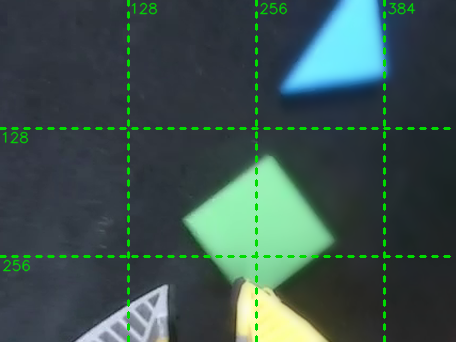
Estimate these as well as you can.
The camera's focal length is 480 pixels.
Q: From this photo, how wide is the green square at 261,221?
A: 1.4 inches
